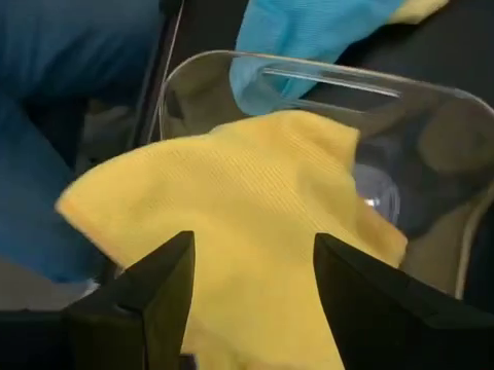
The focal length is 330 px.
Q: For alignment with the blue towel at column 296, row 29, is a rightward move of the end effector required? Return a boolean.
A: True
Q: How far do I shift left or right to line up with the cloth at column 278, row 201? Tell me briefly.
A: 15 mm to the right, more or less.
Q: In the image seen by the wrist camera, must the arm shift upward or downward to aim at the blue towel at column 296, row 29? Answer in a sentence.
A: That's a move up.
Q: How far ahead of your fingertips is the cloth at column 278, row 201, counting only the way the gripper faces? Answer in a sentence.
A: That'd be 56 mm.
